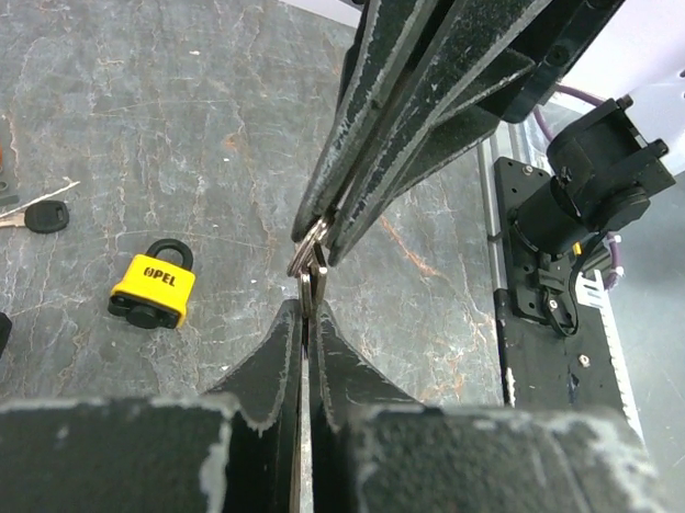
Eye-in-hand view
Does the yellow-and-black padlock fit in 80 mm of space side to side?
yes
